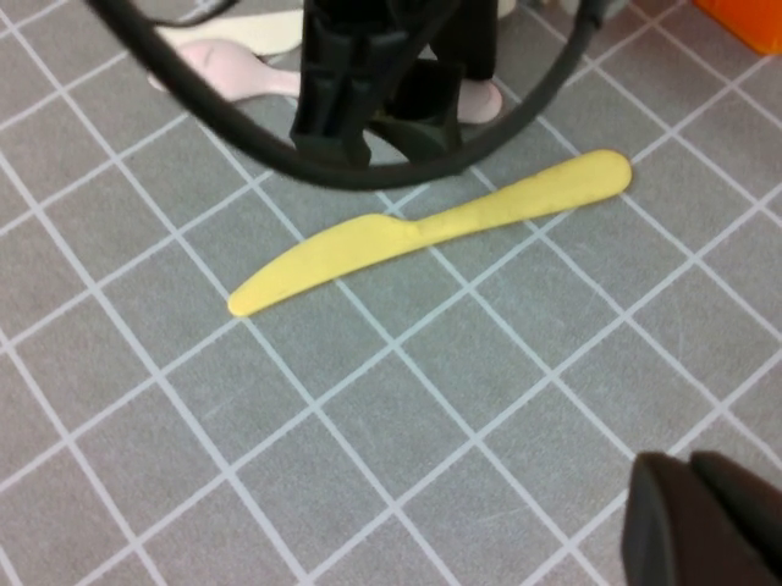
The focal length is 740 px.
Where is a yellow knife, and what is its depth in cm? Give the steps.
Location: (364, 241)
Endpoints: (240, 286), (627, 160)
Size in the image = √((627 - 240)² + (286 - 160)²) = 407 px
True size ≈ 17.3 cm
Depth = focal length × true size / size in the image = 740 × 17.3 / 407 = 31.5 cm
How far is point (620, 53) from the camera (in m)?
0.350
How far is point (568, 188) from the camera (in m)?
0.316
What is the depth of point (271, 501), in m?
0.275
